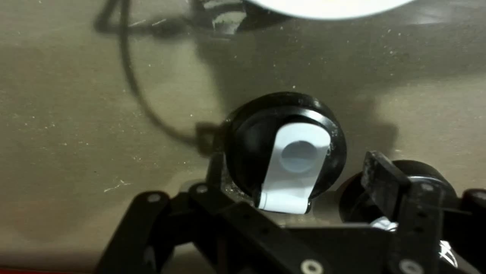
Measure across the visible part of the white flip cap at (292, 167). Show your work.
Actual size ≈ 3.4 cm
Opposite edges: (269, 161), (318, 175)
Size in pixels = √((318 - 269)² + (175 - 161)²) = 51 px
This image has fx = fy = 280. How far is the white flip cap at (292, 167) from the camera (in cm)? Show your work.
Depth = focal length · actual size / size in pixels = 280 · 3.4 / 51 = 18.7 cm
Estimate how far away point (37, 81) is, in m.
0.208
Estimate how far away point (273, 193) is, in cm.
20.1
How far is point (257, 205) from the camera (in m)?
0.207
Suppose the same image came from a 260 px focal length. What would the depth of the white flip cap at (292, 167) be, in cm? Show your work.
Depth = focal length · actual size / size in pixels = 260 · 3.4 / 51 = 17.3 cm
